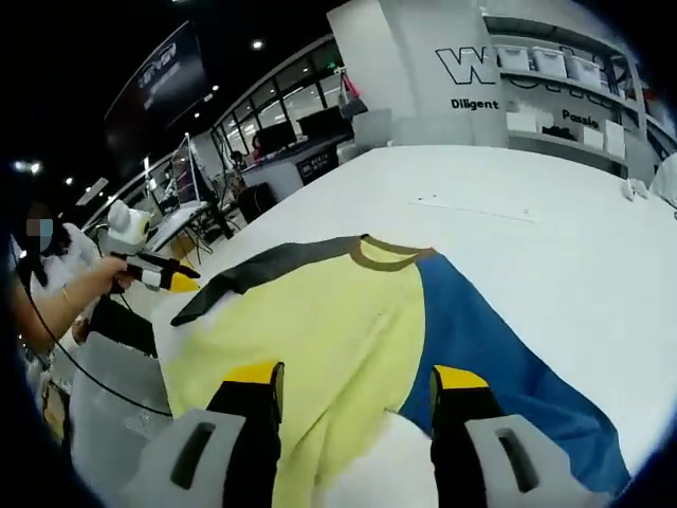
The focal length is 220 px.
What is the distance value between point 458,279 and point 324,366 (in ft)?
0.45

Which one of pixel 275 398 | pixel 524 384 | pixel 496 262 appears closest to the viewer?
pixel 275 398

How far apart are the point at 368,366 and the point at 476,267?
0.13m

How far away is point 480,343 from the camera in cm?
14.8

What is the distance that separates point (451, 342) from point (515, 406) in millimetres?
80

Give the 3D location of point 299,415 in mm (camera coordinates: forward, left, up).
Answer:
(141, 39, -117)

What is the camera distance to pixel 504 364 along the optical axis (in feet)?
0.43

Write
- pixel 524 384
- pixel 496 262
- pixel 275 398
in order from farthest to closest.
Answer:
pixel 496 262
pixel 524 384
pixel 275 398

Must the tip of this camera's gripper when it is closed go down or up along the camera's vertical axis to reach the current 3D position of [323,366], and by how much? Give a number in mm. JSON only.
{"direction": "down", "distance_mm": 26}

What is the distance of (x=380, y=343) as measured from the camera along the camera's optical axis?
0.545 ft

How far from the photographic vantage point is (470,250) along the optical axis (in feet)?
0.65

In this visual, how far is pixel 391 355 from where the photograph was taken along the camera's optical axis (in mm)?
159

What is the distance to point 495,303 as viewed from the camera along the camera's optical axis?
16.2cm

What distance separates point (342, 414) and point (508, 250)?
215 millimetres

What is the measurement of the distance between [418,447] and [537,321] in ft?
0.47

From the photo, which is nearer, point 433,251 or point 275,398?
point 275,398

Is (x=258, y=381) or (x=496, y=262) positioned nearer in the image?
(x=258, y=381)

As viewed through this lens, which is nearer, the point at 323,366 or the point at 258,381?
the point at 258,381

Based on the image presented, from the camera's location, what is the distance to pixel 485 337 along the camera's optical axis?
0.15 metres

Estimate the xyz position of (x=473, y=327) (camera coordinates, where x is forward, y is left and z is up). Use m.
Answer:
(0.157, -0.100, -0.051)

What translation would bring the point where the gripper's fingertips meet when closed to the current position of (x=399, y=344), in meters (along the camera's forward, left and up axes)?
(0.035, -0.027, -0.007)

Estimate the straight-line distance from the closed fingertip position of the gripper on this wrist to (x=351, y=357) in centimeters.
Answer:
4.1

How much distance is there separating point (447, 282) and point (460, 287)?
1.3 cm

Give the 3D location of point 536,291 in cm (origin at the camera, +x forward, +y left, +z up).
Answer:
(15.6, -17.6, -2.6)

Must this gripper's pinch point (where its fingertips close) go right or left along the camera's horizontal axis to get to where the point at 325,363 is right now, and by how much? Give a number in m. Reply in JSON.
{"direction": "left", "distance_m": 0.031}

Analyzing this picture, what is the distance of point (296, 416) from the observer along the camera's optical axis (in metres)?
0.14

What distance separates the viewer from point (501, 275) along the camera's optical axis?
174 millimetres
